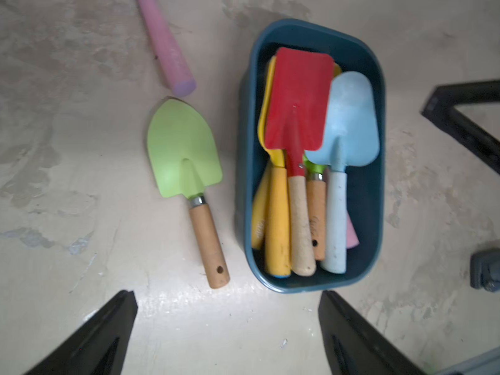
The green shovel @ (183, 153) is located 16.4 centimeters from the end effector's fingertips.
